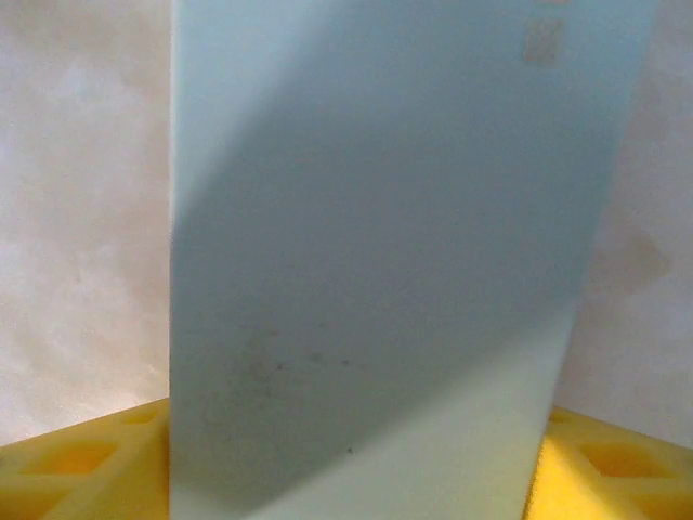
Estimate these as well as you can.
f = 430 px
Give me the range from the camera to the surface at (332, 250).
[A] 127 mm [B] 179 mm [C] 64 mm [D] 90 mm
C
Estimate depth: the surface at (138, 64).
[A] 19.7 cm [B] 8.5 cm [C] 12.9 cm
B
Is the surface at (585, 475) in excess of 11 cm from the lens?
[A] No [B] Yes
A
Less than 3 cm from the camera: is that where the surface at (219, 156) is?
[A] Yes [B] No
B
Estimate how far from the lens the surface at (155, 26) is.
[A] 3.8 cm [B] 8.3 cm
B
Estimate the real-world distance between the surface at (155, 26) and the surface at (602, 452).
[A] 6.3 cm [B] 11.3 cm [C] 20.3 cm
B
